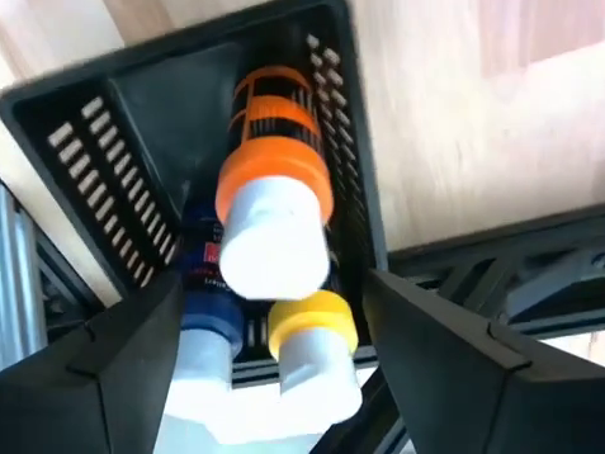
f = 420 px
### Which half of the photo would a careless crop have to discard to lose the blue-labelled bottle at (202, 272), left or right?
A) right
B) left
B) left

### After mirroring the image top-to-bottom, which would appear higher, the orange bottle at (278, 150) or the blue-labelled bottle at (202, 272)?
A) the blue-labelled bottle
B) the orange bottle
A) the blue-labelled bottle

